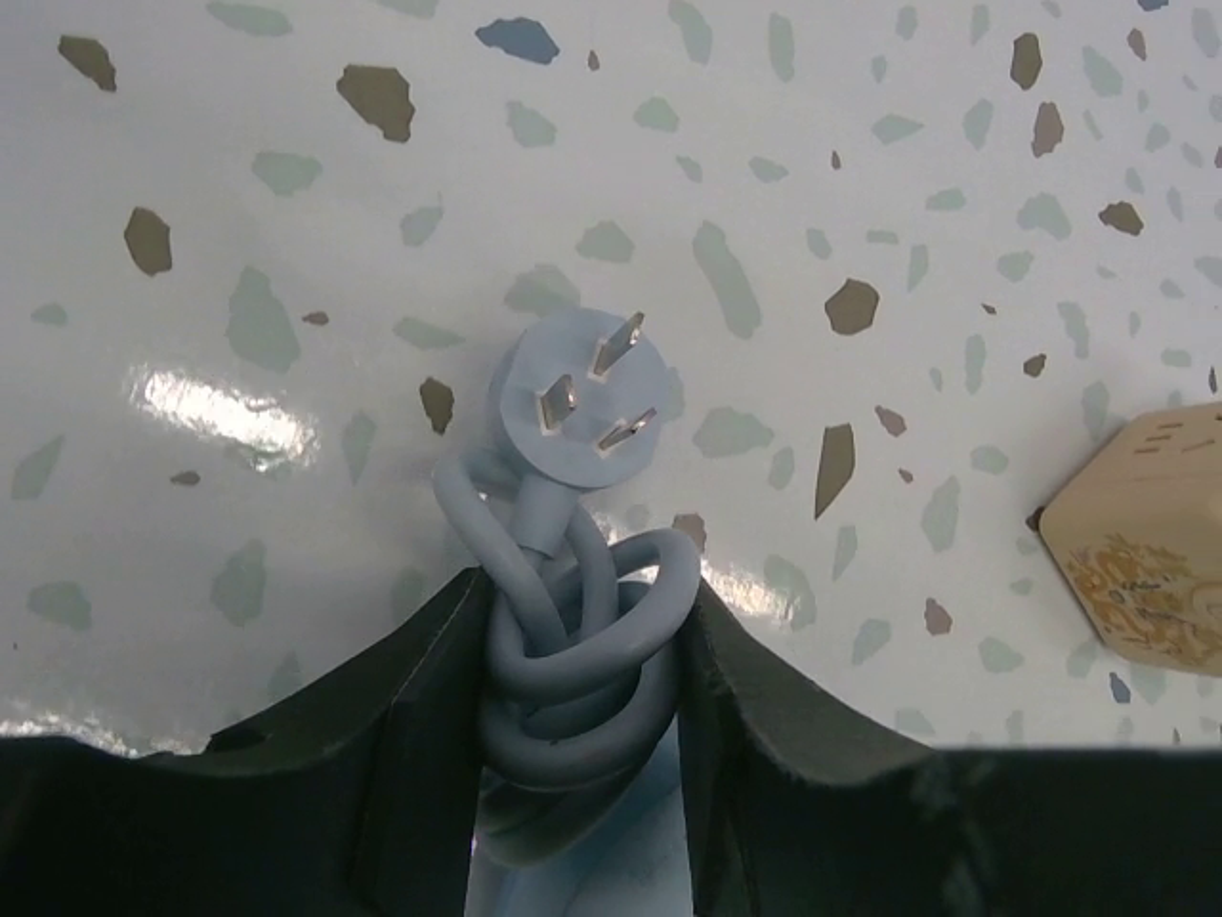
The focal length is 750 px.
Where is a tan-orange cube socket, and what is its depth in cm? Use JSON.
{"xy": [1131, 530], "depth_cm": 19.0}
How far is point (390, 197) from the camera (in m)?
0.167
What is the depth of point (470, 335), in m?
0.170
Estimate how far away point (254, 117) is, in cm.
15.8
